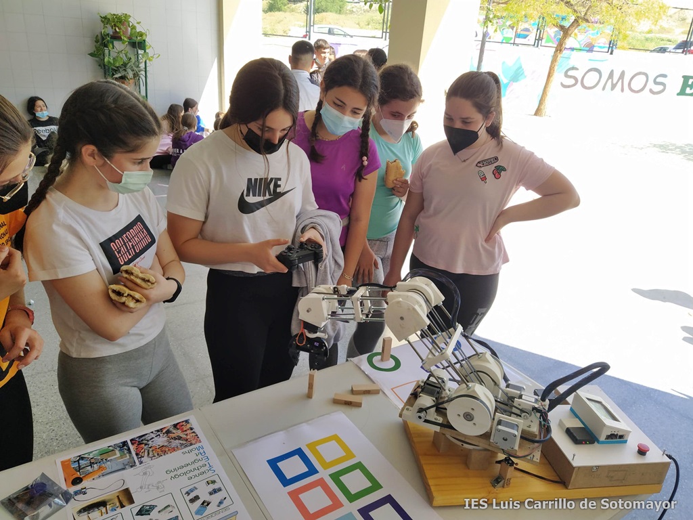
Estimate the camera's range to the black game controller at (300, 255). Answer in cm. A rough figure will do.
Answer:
163 cm
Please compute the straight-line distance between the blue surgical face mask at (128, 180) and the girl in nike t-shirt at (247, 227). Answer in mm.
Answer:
379 mm
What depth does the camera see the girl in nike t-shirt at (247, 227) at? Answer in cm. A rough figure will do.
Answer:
173 cm
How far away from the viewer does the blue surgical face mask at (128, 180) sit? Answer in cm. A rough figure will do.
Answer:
148 cm
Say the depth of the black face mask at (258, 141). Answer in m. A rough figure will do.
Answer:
1.67 m
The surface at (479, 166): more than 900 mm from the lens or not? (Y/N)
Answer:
Y
